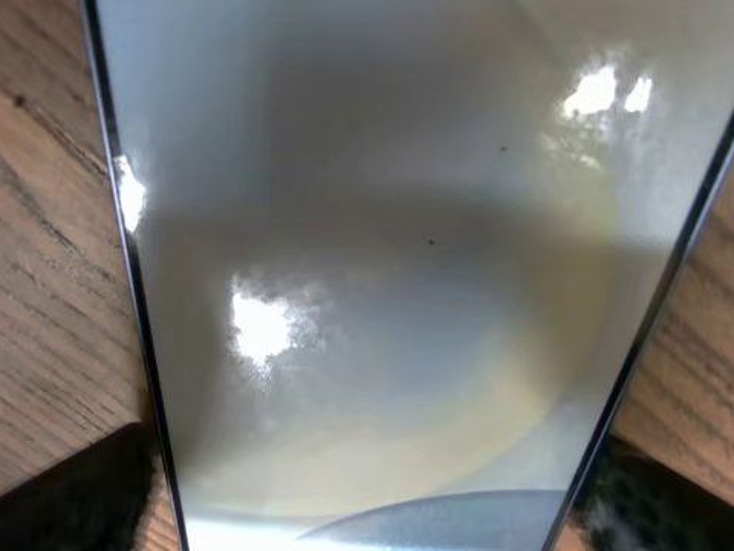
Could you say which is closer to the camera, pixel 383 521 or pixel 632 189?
pixel 632 189

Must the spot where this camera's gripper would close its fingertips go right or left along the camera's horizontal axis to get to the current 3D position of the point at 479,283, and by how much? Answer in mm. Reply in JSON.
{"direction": "right", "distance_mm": 18}

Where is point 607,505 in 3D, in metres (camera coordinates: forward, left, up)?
(0.087, -0.043, -0.041)

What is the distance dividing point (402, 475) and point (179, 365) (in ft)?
0.159

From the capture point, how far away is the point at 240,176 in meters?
0.071

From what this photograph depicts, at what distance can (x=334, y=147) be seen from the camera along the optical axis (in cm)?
6.9

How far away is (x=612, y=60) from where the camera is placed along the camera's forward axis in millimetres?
62

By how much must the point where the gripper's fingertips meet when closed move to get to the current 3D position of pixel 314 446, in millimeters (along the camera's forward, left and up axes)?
(1, 10, 1)

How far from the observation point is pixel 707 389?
0.088 m

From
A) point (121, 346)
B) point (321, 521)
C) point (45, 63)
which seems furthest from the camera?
point (321, 521)

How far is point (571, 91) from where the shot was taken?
0.064 m

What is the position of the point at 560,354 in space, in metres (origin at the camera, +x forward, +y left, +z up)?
(0.084, -0.033, -0.013)

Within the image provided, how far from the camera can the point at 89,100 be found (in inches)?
2.63

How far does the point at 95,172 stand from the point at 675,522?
0.315ft

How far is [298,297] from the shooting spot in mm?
80

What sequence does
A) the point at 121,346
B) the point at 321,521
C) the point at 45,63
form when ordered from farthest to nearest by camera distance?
the point at 321,521 → the point at 121,346 → the point at 45,63

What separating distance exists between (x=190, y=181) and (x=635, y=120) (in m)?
0.062

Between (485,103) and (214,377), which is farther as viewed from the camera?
(214,377)

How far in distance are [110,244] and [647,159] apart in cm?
8.0

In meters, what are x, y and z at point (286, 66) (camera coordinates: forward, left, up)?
(0.064, 0.010, 0.027)

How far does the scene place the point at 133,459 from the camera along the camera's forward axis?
3.43 inches

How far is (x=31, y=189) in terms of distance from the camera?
0.073 metres

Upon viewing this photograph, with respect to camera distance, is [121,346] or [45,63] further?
[121,346]

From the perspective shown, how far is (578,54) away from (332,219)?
3.9 cm

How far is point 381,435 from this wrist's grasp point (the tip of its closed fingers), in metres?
0.005

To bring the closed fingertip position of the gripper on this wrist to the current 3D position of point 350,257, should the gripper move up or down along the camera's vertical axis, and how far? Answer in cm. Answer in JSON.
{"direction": "up", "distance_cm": 3.7}
